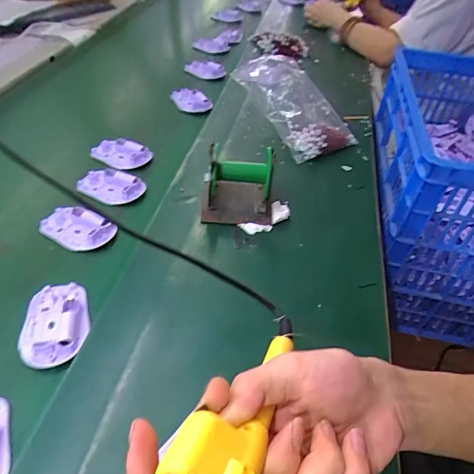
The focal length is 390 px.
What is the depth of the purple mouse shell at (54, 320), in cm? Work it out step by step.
Endpoints: (49, 285), (49, 369)
Real size ≈ 8.6 cm
Size in the image = 369 - 285 = 84 px
Depth = focal length · real size / size in the image = 390 · 8.6 / 84 = 39.9 cm
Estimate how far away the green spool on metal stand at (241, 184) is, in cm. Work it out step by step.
Endpoints: (214, 143), (214, 223)
Real size ≈ 10.6 cm
Size in the image = 223 - 143 = 80 px
Depth = focal length · real size / size in the image = 390 · 10.6 / 80 = 51.7 cm
